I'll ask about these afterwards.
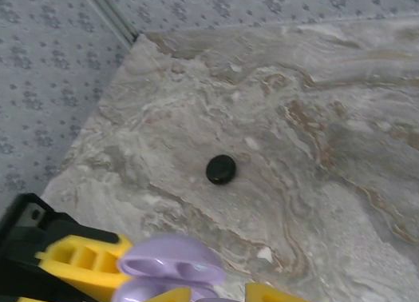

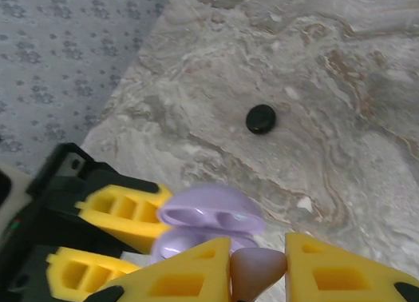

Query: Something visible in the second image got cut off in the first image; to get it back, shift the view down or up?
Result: Down.
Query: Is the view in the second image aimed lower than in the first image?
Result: Yes.
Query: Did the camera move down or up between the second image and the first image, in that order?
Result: Up.
